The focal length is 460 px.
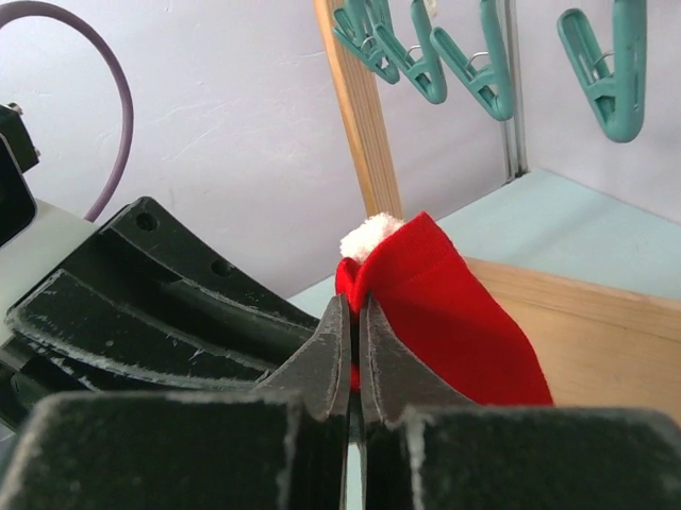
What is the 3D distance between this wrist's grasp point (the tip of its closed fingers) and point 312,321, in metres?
0.022

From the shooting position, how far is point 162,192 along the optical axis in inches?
27.30

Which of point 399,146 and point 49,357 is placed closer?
point 49,357

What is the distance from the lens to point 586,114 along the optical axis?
70.5 centimetres

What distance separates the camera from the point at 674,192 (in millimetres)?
626

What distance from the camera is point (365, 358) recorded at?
9.3 cm

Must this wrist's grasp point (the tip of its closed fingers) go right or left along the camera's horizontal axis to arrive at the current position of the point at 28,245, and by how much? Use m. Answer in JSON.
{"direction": "left", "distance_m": 0.114}

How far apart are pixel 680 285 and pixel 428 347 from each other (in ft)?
1.858

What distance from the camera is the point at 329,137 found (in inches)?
29.71

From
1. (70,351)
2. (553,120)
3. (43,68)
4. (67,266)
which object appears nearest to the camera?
(70,351)

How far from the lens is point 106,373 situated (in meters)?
0.151

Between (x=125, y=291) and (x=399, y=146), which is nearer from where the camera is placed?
(x=125, y=291)

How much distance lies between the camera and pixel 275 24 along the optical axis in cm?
64.7

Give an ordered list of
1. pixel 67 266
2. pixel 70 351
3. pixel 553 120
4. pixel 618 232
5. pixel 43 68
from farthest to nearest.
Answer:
pixel 553 120, pixel 618 232, pixel 43 68, pixel 67 266, pixel 70 351

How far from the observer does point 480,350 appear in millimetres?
170

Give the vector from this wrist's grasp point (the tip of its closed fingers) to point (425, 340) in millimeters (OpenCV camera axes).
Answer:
(24, 13, 8)

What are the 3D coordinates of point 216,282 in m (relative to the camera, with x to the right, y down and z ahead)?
(-0.045, 0.010, 0.169)

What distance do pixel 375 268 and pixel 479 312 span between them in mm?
51

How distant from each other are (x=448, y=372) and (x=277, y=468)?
146 millimetres

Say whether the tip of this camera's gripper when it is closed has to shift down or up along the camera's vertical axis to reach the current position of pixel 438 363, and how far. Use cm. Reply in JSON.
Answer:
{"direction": "down", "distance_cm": 2.2}

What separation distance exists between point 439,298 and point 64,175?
641mm

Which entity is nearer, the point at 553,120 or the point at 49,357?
the point at 49,357

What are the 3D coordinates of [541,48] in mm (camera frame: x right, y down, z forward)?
(327, -336, 727)

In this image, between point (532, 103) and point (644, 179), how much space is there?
0.787 feet

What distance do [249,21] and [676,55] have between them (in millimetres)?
550

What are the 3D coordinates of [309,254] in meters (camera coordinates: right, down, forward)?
(-0.056, -0.001, 0.839)

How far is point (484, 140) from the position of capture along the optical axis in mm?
875
